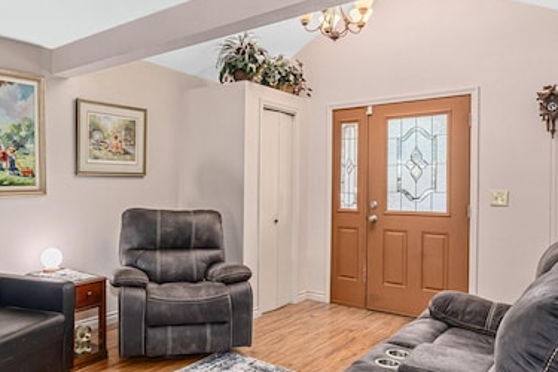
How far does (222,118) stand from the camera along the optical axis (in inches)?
168

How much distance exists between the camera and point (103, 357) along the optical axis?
3059 millimetres

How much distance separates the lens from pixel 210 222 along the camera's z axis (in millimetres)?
3823

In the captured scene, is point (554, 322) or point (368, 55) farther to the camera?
point (368, 55)

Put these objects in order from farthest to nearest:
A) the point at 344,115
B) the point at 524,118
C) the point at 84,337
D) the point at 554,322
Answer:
the point at 344,115, the point at 524,118, the point at 84,337, the point at 554,322

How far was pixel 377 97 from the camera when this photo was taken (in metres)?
4.67

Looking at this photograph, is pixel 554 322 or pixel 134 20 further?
pixel 134 20

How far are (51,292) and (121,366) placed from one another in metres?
0.72

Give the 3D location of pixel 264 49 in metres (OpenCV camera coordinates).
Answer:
(-0.17, -1.30, 4.54)

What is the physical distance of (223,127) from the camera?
4256 mm

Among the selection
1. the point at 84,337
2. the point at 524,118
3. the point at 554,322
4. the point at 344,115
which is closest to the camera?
the point at 554,322

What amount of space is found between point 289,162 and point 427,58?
5.11ft

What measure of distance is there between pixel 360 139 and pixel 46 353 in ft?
11.3

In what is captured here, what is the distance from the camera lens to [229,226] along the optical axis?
421 centimetres

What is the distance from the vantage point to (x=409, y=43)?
451 centimetres

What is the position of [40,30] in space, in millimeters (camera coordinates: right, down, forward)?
(-1653, -1077, 3088)

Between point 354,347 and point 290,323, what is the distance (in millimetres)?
722

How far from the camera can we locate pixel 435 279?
4415 millimetres

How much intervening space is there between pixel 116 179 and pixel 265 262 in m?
1.59

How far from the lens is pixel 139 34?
294 cm

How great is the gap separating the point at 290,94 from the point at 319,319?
2.19 m

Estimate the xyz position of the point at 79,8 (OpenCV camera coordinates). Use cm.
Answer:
(-123, -109, 278)

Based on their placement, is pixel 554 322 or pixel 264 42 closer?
pixel 554 322
